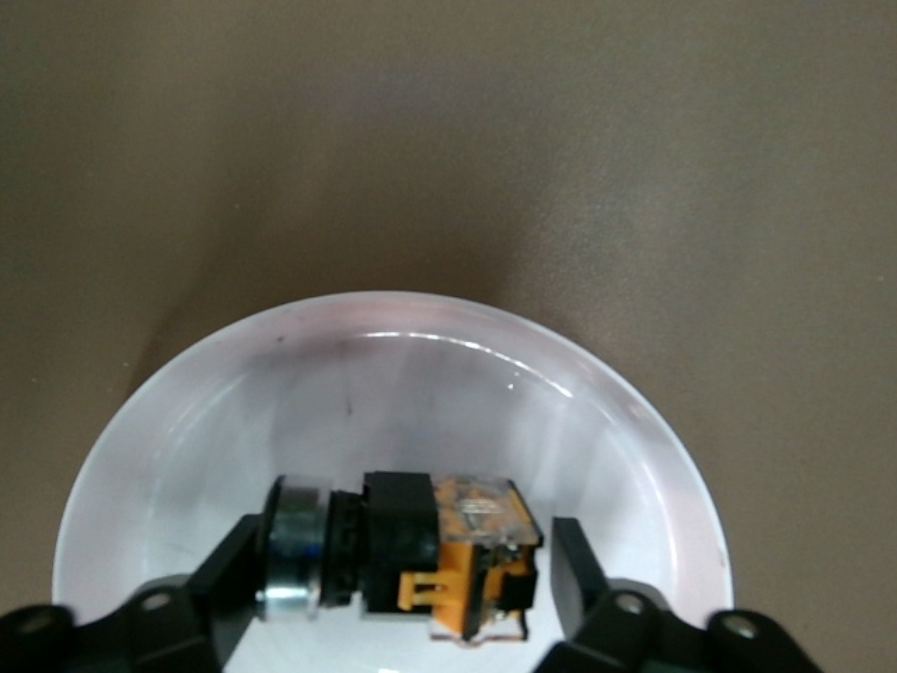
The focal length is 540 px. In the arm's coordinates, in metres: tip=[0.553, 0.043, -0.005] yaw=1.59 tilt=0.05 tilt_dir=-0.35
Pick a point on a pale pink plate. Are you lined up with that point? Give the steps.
Pale pink plate: at (421, 370)
Where the gripper would land: (416, 536)
Offset right in the picture ≈ 0.003 m
Offset up in the picture ≈ 0.051 m
Picture right, in the arm's axes = (cos(yaw), sin(yaw)) = (cos(1.59), sin(1.59)) = (-0.019, 1.000)
Picture up, in the arm's axes = (-sin(yaw), cos(yaw)) = (-1.000, -0.019)
Move = offset right × picture right + offset up × picture up = 0.003 × (-0.019, 1.000) + 0.051 × (-1.000, -0.019) = (-0.051, 0.002) m
Goal = tip + move = (0.553, 0.043) + (-0.051, 0.002) = (0.502, 0.045) m
Distance to move = √((-0.051)² + 0.002²) = 0.051 m
Lined up (within 0.02 m)? 0.051 ≥ 0.02, so no
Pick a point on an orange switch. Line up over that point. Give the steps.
Orange switch: at (449, 548)
Where the gripper would land: (416, 536)
Offset right in the picture ≈ 0.010 m
Offset up in the picture ≈ 0.015 m (measured parallel to the ground, though from here the point appears below the landing spot)
Picture right, in the arm's axes = (cos(yaw), sin(yaw)) = (cos(1.59), sin(1.59)) = (-0.019, 1.000)
Picture up, in the arm's axes = (-sin(yaw), cos(yaw)) = (-1.000, -0.019)
Move = offset right × picture right + offset up × picture up = 0.010 × (-0.019, 1.000) + 0.015 × (-1.000, -0.019) = (-0.015, 0.010) m
Goal = tip + move = (0.553, 0.043) + (-0.015, 0.010) = (0.538, 0.053) m
Distance to move = √((-0.015)² + 0.010²) = 0.018 m
Lined up already (within 0.02 m)? 0.018 < 0.02, so yes
